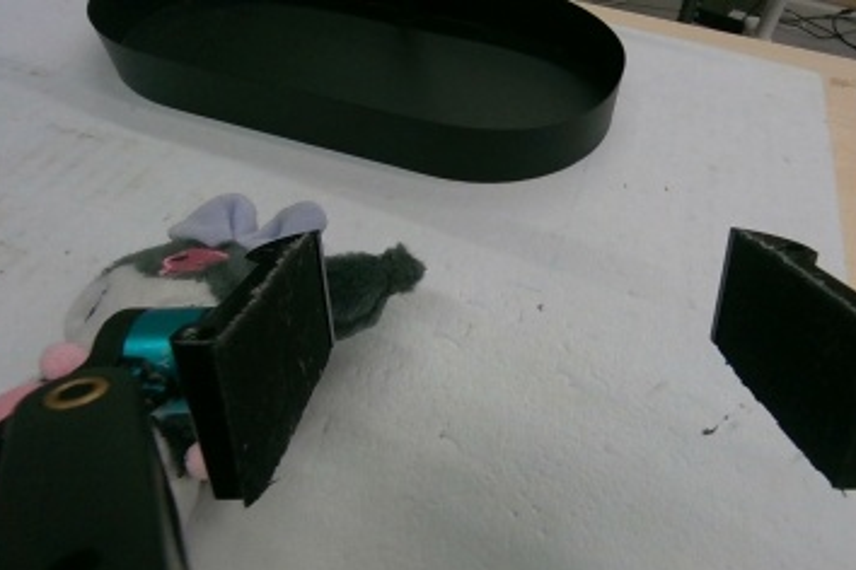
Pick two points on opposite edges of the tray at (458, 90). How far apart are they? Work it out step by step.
Physical size ≈ 25.4 cm
Opposite edges: (136, 90), (615, 90)
Size in pixels = 615 - 136 = 479 px
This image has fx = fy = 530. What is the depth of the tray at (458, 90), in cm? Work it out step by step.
Distance = focal length * physical size / size in pixels = 530 * 25.4 / 479 = 28.1 cm
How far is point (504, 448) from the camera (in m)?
0.168
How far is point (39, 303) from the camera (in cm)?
19.3
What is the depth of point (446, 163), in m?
0.243
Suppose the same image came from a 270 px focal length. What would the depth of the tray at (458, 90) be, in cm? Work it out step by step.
Distance = focal length * physical size / size in pixels = 270 * 25.4 / 479 = 14.3 cm
